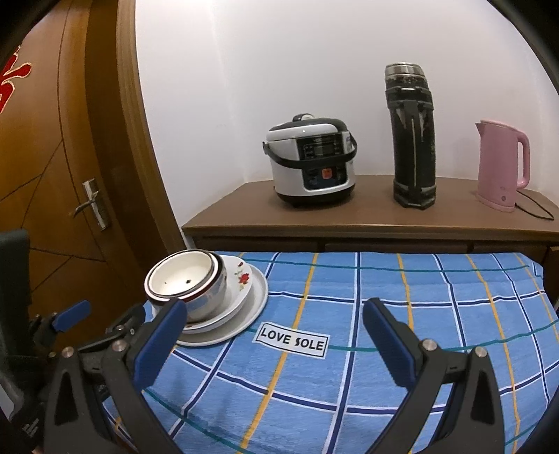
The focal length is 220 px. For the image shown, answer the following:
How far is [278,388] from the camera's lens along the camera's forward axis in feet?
0.639

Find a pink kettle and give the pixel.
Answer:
(499, 163)

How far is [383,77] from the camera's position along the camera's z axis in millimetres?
495

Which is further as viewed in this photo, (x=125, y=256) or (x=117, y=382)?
(x=125, y=256)

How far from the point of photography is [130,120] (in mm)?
360

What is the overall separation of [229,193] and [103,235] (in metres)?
0.467

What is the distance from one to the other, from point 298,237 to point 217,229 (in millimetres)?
205

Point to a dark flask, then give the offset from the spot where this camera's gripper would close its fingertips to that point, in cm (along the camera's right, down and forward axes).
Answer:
(412,136), offset (27.5, -23.8, 19.0)

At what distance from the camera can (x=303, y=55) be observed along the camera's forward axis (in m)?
0.543

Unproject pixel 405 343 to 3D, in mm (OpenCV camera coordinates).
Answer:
(53, 41, 65)

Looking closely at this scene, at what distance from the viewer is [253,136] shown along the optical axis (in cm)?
76.5

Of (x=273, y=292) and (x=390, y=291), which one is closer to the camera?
(x=390, y=291)

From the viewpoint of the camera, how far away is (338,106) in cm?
61.0

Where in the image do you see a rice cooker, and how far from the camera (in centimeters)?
(310, 161), 42.4 centimeters

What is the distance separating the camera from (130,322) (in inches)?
5.24

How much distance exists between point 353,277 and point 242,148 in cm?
68.9

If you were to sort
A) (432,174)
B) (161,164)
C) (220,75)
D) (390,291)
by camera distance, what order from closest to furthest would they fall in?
(390,291) < (432,174) < (161,164) < (220,75)

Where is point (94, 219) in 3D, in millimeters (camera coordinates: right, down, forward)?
(-521, -58, 465)

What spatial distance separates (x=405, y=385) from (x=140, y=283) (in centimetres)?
76.8

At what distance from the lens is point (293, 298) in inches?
12.48

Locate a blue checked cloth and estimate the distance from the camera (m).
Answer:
(419, 314), 0.231 m
